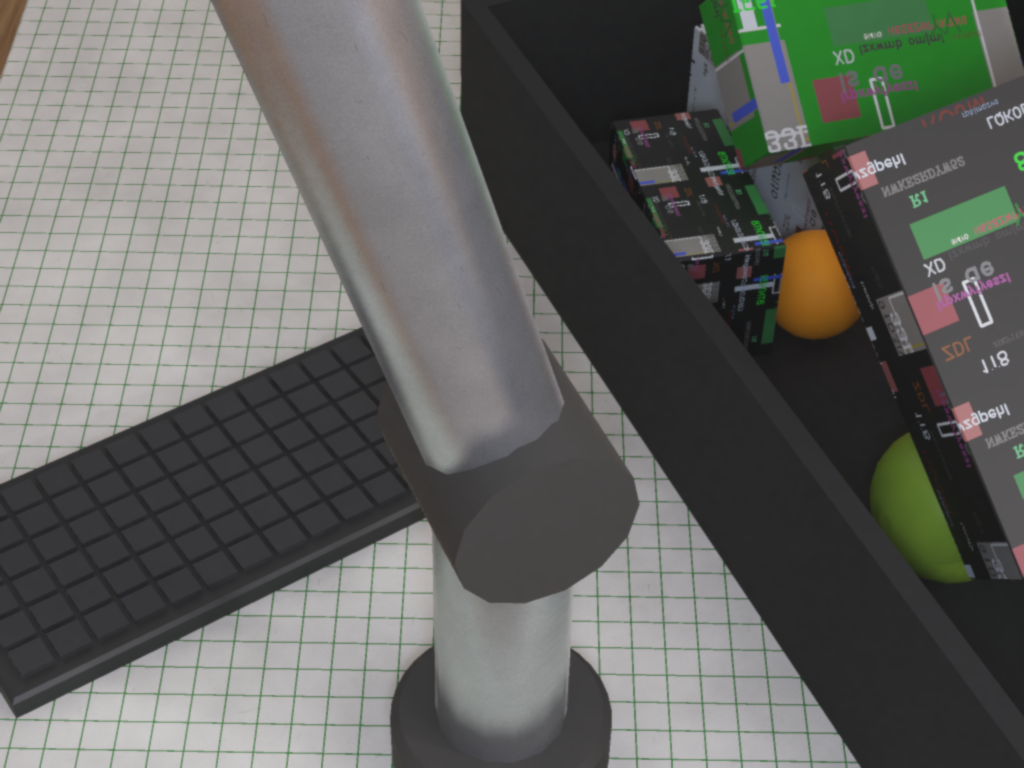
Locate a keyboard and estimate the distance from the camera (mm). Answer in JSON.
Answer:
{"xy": [192, 518], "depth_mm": 946}

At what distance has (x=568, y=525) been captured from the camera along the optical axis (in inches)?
27.98

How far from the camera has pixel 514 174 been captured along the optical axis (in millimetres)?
1088

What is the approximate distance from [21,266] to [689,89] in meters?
0.405

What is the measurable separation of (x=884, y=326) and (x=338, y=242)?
33.9cm

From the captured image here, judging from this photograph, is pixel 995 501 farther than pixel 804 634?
No

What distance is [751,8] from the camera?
1.024m

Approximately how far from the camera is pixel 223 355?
1.055 m

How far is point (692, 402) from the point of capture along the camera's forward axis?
93.5 cm

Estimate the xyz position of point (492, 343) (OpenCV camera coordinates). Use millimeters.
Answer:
(-7, -14, 650)

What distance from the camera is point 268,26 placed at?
537mm

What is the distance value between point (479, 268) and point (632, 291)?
1.145ft

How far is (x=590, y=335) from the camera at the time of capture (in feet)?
3.423

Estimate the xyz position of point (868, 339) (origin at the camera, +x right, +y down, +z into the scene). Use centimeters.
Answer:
(19.7, -2.5, 106.7)

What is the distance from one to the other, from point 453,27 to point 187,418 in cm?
40.8

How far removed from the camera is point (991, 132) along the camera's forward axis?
0.845 meters

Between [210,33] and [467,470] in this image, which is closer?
[467,470]

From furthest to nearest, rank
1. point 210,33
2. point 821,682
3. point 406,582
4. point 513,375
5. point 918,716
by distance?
point 210,33 → point 406,582 → point 821,682 → point 918,716 → point 513,375
